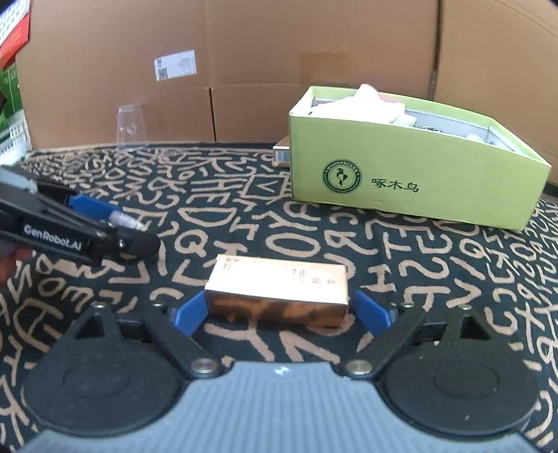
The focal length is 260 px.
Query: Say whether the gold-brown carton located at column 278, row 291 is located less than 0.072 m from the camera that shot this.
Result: no
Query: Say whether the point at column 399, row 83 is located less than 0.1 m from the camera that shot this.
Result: no
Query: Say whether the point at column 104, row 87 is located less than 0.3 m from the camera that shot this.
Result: no
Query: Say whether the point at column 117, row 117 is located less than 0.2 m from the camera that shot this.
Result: no
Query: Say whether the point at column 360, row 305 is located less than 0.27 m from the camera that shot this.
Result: yes
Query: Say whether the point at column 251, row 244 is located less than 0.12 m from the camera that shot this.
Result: no
